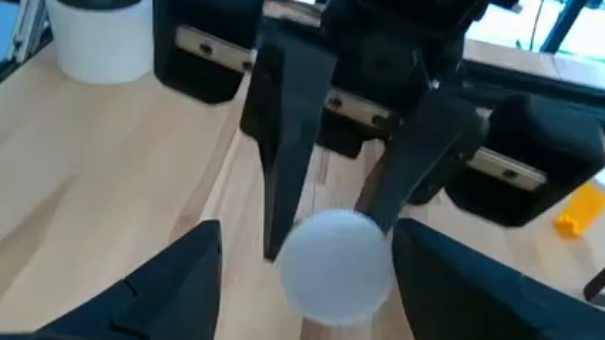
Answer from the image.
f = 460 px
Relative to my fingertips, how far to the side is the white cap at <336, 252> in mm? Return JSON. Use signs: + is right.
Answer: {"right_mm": 4}
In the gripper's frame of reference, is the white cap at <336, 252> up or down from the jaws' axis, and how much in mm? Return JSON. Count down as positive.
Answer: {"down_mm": 1}
